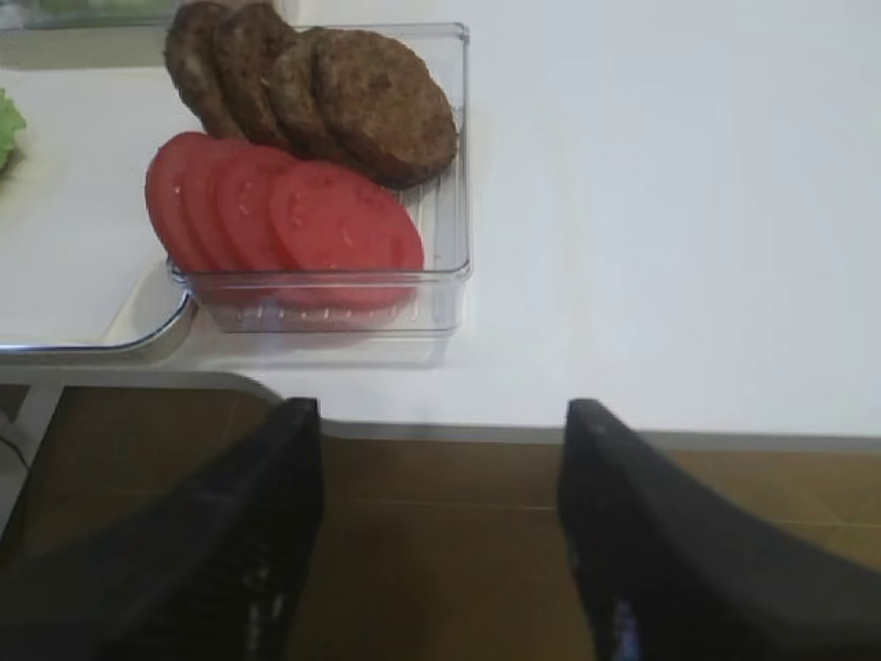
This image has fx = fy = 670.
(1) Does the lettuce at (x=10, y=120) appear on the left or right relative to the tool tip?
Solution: Going by the photo, left.
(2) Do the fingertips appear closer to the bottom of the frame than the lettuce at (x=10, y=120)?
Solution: Yes.
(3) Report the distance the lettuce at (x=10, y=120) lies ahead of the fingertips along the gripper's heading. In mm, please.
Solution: Approx. 302mm.
